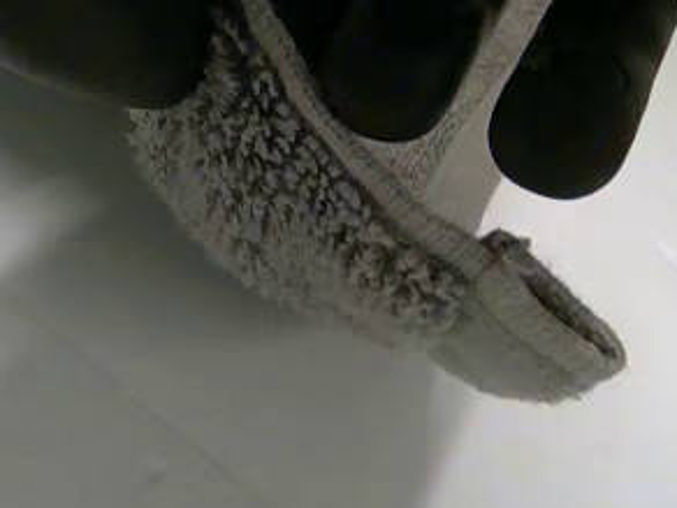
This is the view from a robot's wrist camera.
Along the camera's viewing axis, pixel column 103, row 351 is 6.6 inches out.
Measured from the camera, the farther of pixel column 75, row 321 and pixel column 573, row 465 is pixel column 573, row 465.
From the viewpoint of this photo, pixel column 170, row 339 is 7.0 inches away.
Relative to the camera, pixel column 40, row 339 sits at a depth of 6.4 inches.
The camera sees pixel column 121, row 481 at a depth of 5.9 inches.
